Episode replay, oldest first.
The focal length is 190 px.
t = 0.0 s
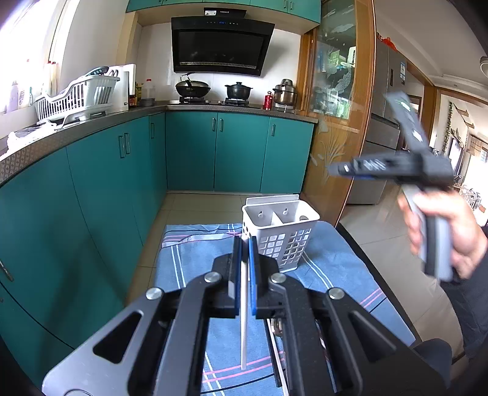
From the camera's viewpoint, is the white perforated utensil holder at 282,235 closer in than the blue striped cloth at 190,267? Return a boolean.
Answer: True
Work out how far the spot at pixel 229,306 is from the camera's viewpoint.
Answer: Seen from the camera, the spot at pixel 229,306 lies at a depth of 0.07m.
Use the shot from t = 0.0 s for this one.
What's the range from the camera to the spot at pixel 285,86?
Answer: The depth of the spot at pixel 285,86 is 1.63m.
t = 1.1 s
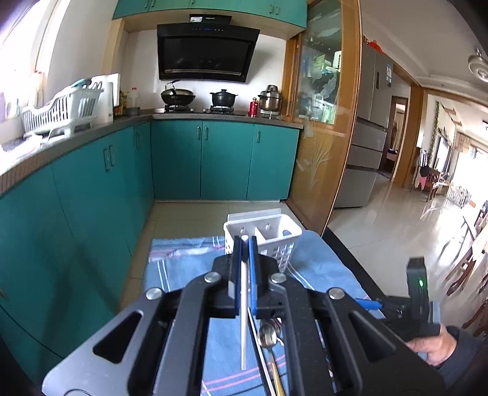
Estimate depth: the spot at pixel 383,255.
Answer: From where the picture was taken, the spot at pixel 383,255 is about 1.23m away.
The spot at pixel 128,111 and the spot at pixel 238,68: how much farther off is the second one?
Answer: The extra depth of the spot at pixel 238,68 over the spot at pixel 128,111 is 0.29m.
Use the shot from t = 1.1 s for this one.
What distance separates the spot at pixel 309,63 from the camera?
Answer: The distance between the lens and the spot at pixel 309,63 is 1.36m.
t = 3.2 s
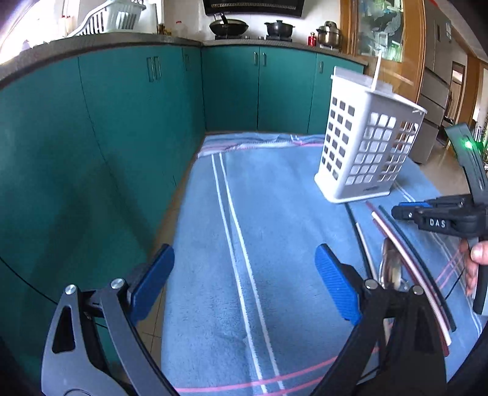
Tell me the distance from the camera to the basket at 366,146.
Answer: The distance between the lens and the basket at 366,146 is 0.18m.
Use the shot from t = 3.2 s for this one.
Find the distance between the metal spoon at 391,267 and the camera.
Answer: From the lens, the metal spoon at 391,267 is about 0.14m away.
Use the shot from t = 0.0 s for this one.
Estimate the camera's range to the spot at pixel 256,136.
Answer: The spot at pixel 256,136 has a depth from the camera of 1.51m.
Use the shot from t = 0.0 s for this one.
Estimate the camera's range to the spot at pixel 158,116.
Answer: The distance from the camera to the spot at pixel 158,116 is 1.15m.
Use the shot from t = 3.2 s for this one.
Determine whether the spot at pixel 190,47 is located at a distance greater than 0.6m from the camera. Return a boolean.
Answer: True
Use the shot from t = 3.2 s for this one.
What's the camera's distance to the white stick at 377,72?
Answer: The white stick at 377,72 lies at roughly 0.18m from the camera.
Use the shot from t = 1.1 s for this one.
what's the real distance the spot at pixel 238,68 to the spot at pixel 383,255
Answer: Going straight from the spot at pixel 238,68 to the spot at pixel 383,255 covers 2.21m.
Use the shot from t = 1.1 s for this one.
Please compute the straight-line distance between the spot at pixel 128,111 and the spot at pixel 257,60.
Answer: As the crow flies, the spot at pixel 128,111 to the spot at pixel 257,60 is 1.41m.
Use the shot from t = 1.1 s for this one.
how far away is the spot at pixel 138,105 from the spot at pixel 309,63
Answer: A straight line from the spot at pixel 309,63 to the spot at pixel 138,105 would be 1.60m long.
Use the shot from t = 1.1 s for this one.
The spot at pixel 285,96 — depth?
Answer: The photo places the spot at pixel 285,96 at a depth of 1.85m.
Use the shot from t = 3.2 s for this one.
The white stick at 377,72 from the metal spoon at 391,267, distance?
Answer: In the real scene, the white stick at 377,72 and the metal spoon at 391,267 are separated by 0.26m, point to point.
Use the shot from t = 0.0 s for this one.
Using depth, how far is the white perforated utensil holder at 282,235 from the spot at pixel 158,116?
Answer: The 3D distance between the white perforated utensil holder at 282,235 and the spot at pixel 158,116 comes to 1.22m.
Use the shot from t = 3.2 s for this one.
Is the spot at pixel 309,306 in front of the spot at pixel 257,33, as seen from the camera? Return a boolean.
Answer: True
